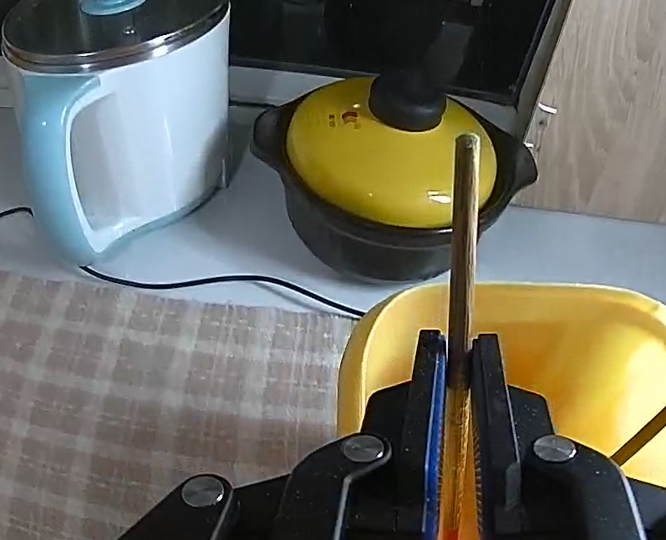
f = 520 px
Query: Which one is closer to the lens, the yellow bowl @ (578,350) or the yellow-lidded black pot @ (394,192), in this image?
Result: The yellow bowl.
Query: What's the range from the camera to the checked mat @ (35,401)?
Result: Roughly 274 mm.
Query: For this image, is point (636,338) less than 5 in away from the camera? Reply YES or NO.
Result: NO
